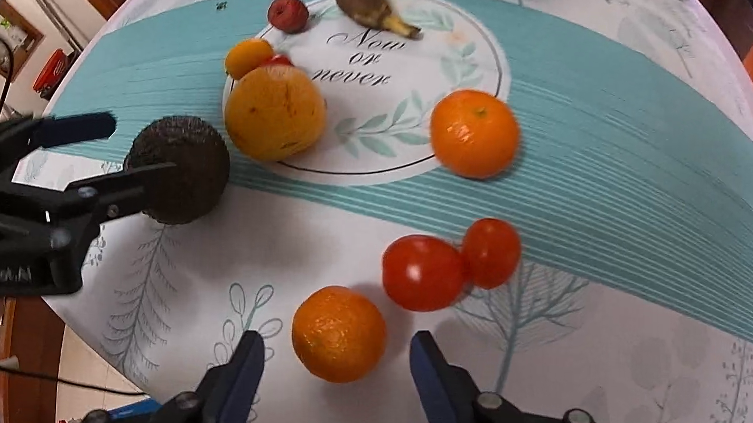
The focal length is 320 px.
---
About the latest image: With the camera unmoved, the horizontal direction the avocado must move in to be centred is right.
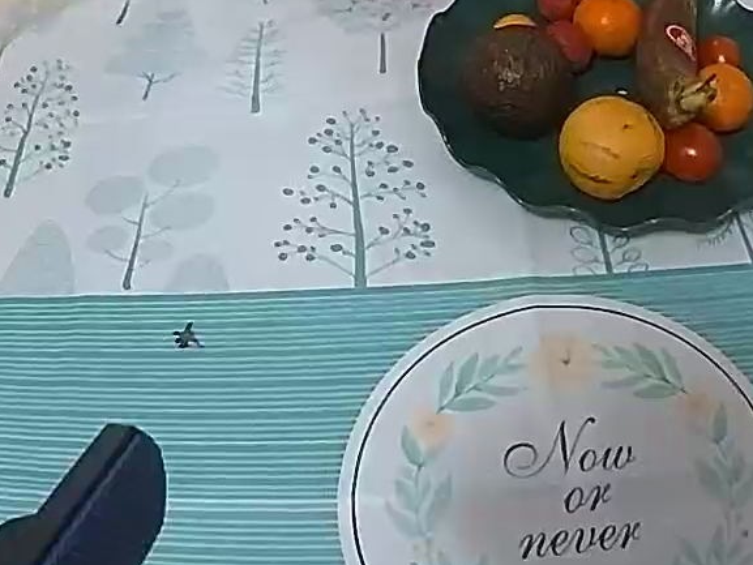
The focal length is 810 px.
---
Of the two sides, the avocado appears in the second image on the right.
